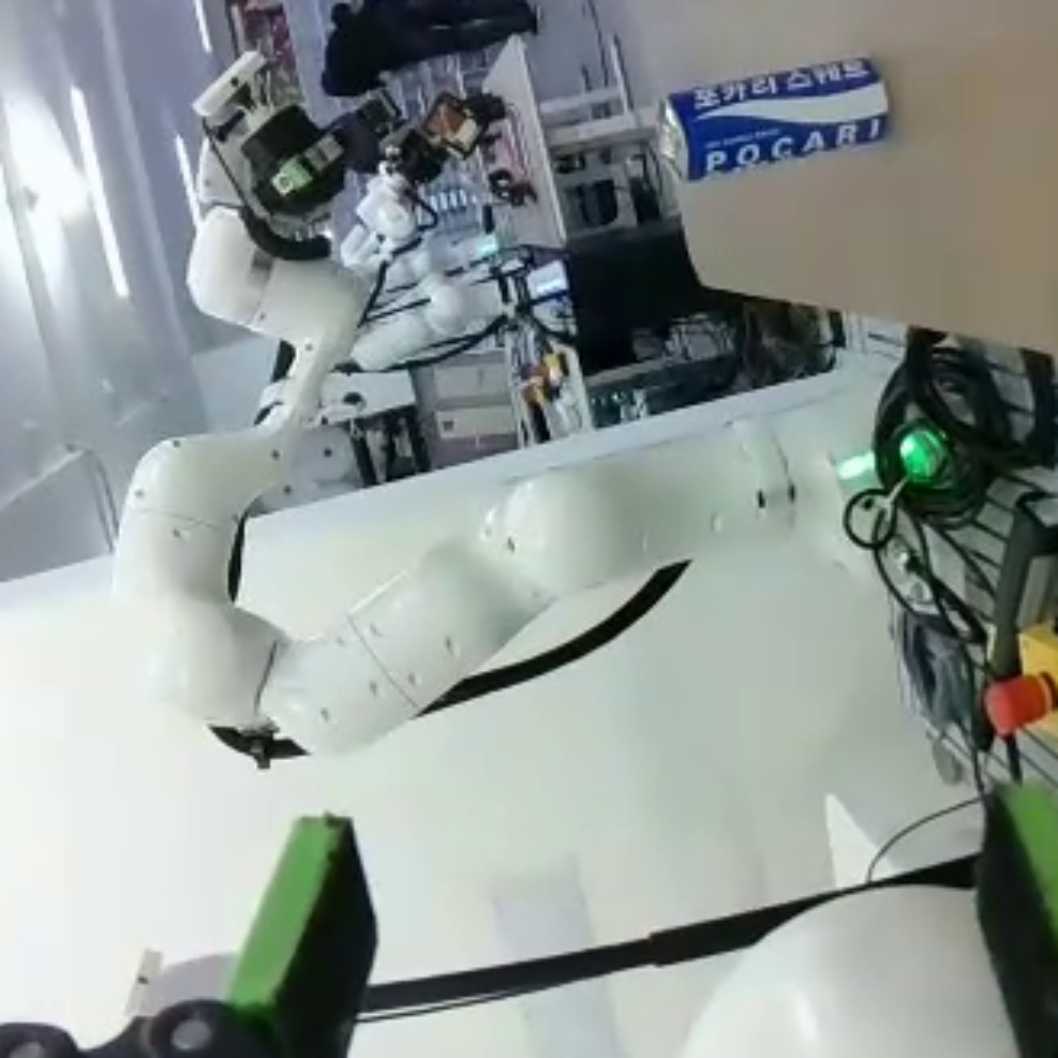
The blue can located at (776, 120) — how wide is it in reality? -> Roughly 5.0 centimeters
How far from the camera would you say the blue can located at (776, 120) is? -> Roughly 63.6 centimeters
